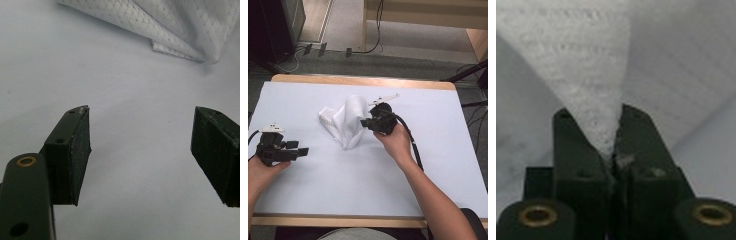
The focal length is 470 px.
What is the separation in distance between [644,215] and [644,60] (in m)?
0.062

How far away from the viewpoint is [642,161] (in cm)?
8.6

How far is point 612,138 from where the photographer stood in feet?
0.320

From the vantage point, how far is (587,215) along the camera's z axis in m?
0.082

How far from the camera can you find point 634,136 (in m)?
0.097

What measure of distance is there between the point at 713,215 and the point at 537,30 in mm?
53

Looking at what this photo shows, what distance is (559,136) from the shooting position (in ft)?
0.318

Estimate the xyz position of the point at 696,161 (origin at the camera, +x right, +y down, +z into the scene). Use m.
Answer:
(0.029, 0.016, 0.176)

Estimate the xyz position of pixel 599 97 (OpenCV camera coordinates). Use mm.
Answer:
(-4, -5, 101)

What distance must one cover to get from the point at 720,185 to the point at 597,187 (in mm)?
99

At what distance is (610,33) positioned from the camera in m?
0.108

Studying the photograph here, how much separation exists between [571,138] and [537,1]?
0.033 m

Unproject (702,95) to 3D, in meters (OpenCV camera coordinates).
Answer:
(0.030, -0.009, 0.166)

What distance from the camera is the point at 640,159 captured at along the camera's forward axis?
8.7 centimetres

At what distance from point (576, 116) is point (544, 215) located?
2.8 centimetres

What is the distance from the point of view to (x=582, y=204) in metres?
0.081

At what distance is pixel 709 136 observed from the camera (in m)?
0.180
